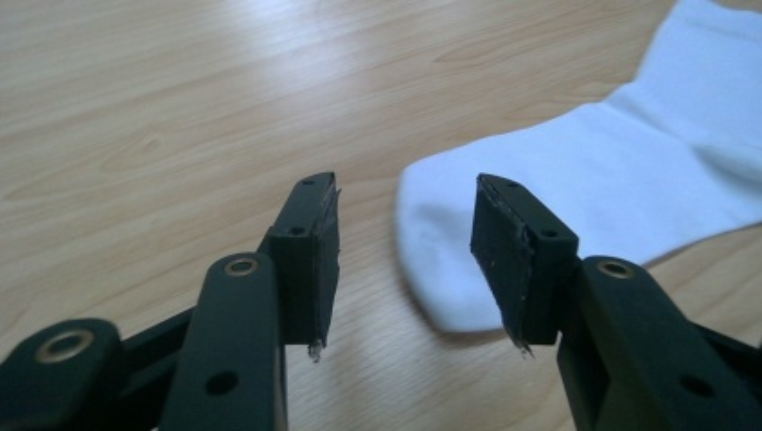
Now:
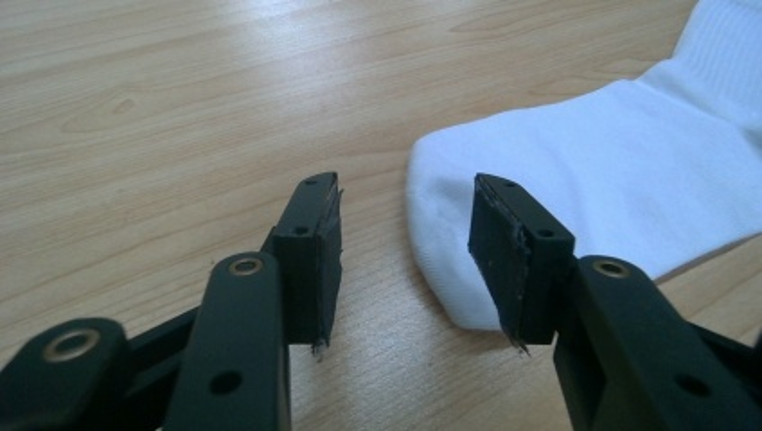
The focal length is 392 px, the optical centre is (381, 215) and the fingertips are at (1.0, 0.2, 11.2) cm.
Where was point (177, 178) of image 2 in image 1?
[201, 209]
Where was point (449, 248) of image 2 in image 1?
[432, 264]
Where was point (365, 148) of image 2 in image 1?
[360, 176]
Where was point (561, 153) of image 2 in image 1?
[531, 174]
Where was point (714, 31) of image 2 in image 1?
[673, 53]
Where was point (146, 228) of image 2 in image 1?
[178, 254]
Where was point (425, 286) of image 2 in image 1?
[411, 296]
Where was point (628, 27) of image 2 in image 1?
[596, 51]
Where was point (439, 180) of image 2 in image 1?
[422, 206]
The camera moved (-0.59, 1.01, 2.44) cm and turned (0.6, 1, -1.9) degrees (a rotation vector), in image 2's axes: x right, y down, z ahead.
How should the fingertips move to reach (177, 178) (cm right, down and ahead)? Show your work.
Match in image 1: (201, 209)
Lens distortion: small
With the camera's turn undone = (201, 209) rotated by (-0.6, -1, 1.9) degrees = (193, 207)
Parallax in y = 207 − 178 = 29 px
Pixels from centre = 207 − 215 = -8 px
Depth = (focal length × move down − pixels from centre × move ahead) ÷ parallax = (392 × 1.01 − (-8) × 2.44) ÷ 29 = (395.92 − (-19.52)) ÷ 29 = 415.44 ÷ 29 = 14.3 cm
Right of the camera = (x − centre x) × depth ÷ focal length = (177 − 381) × 14.3 ÷ 392 = -7.4 cm
Down from the camera = (y − centre y) × depth ÷ focal length = (178 − 215) × 14.3 ÷ 392 = -1.3 cm
Offset = (right, down, depth) − fingertips = (-7.4, -1.3, 14.3) − (1.0, 0.2, 11.2) = (-8.4, -1.5, 3.1) cm
Between the fingers? no
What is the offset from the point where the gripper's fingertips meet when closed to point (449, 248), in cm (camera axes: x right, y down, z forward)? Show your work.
Match in image 1: (432, 264)
Lens distortion: small
With the camera's turn undone = (432, 264) rotated by (-0.6, -1, 1.9) degrees = (423, 270)
Parallax in x = 423 − 449 = -26 px
Pixels from centre = 423 − 381 = 42 px
Depth = (focal length × move right − pixels from centre × move ahead) ÷ parallax = (392 × (-0.59) − 42 × 2.44) ÷ (-26) = (-231.28 − 102.48) ÷ (-26) = -333.76 ÷ (-26) = 12.8 cm
Right of the camera = (x − centre x) × depth ÷ focal length = (449 − 381) × 12.8 ÷ 392 = 2.2 cm
Down from the camera = (y − centre y) × depth ÷ focal length = (248 − 215) × 12.8 ÷ 392 = 1.1 cm
Offset = (right, down, depth) − fingertips = (2.2, 1.1, 12.8) − (1.0, 0.2, 11.2) = (1.2, 0.9, 1.6) cm
Between the fingers? maybe
